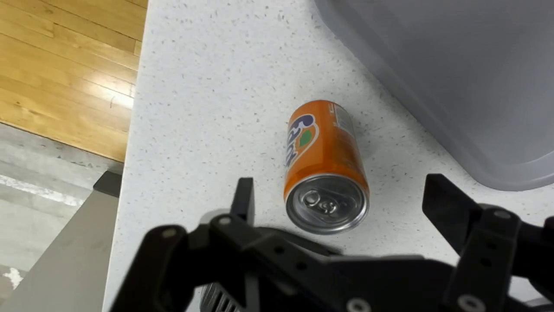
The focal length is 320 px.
**Question:** Jaw opening for the Fanta (centimetres)?
**Answer:** 5.3

**Question:** Please compare the Fanta and the counter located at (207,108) and say which is nearer to the camera.
**Answer:** Fanta

**Question:** Camera-to-tray range (centimetres)?
**Answer:** 25.7

